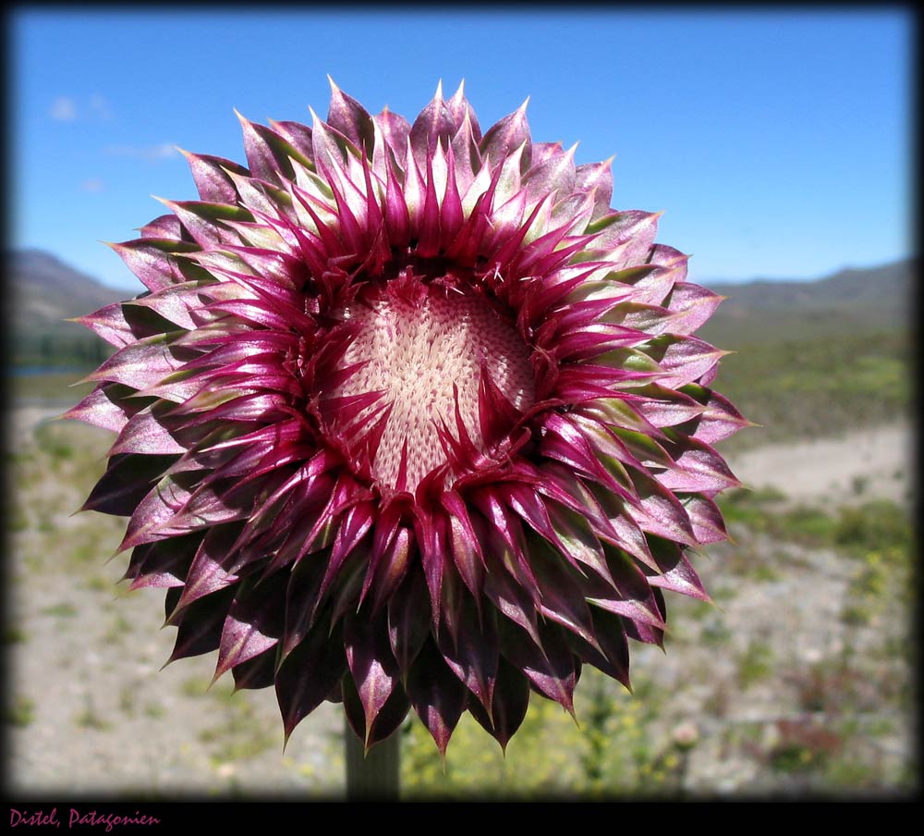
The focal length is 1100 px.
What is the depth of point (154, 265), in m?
0.115
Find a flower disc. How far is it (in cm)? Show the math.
Location: (409, 419)
Edges: (151, 225), (663, 613)
Apparent size = √((663 − 151)² + (613 − 225)²) = 642 px
Actual size ≈ 6.4 cm
Distance from the camera = focal length × actual size / apparent size = 1100 × 6.4 / 642 = 11.0 cm
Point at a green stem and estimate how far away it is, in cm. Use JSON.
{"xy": [372, 768], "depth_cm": 11.4}
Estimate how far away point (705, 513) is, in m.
0.115
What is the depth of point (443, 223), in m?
0.114
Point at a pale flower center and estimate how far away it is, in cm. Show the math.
Location: (431, 368)
Edges: (394, 486), (458, 287)
Apparent size = √((458 − 394)² + (486 − 287)²) = 209 px
Actual size ≈ 2.2 cm
Distance from the camera = focal length × actual size / apparent size = 1100 × 2.2 / 209 = 11.6 cm
